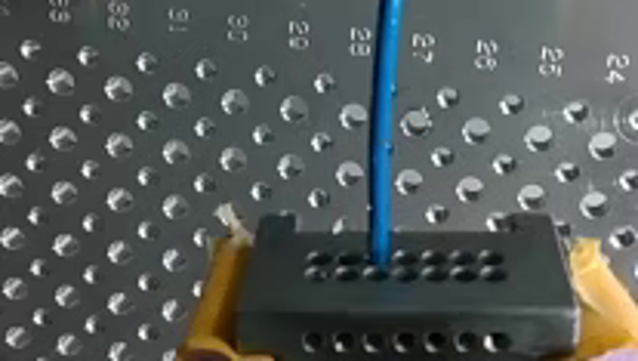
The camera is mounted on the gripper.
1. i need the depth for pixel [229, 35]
Around 300 mm.
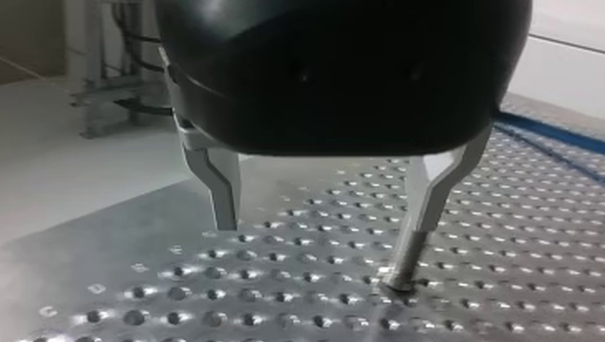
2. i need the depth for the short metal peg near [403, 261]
Around 221 mm.
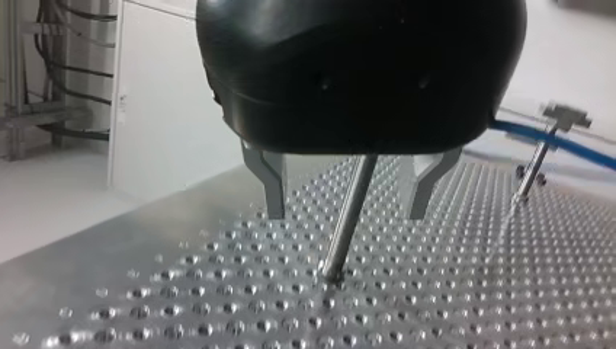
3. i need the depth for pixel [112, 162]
Around 1618 mm.
